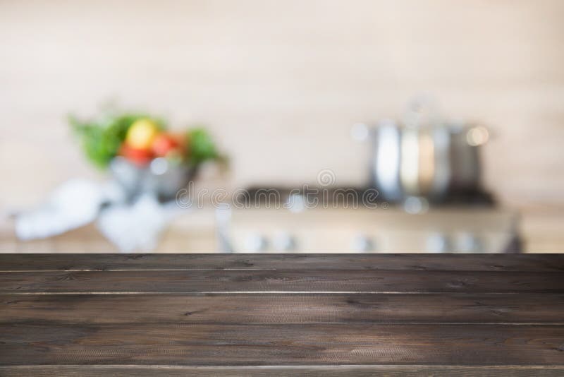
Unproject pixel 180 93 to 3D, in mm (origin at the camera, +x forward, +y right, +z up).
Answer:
(1970, -360, 335)

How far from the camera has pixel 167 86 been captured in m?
1.97

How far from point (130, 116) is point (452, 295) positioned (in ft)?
4.91

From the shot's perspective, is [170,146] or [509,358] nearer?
[509,358]

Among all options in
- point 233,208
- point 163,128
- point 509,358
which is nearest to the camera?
point 509,358

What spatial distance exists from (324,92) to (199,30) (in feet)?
1.61

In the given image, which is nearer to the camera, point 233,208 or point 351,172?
point 233,208

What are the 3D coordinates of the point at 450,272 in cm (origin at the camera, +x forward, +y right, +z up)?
(63, 19, -9)

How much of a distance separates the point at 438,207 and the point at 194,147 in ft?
2.62

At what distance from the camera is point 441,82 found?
1.93 meters

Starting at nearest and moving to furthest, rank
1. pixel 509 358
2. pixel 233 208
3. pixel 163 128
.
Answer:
pixel 509 358
pixel 233 208
pixel 163 128

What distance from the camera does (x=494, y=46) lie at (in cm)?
192

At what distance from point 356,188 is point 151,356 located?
151 cm

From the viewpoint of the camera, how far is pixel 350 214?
4.92 ft

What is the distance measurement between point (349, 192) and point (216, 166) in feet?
1.61

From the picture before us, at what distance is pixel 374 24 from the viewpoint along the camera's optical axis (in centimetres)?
192

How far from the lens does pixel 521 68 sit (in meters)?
1.93

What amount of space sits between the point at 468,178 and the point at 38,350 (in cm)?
147

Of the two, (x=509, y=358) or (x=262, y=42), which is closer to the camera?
(x=509, y=358)

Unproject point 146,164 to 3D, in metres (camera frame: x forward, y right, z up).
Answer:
(1.66, -0.40, 0.07)

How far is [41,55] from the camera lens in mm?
1983

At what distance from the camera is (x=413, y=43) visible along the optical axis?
75.7 inches

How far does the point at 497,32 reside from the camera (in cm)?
192
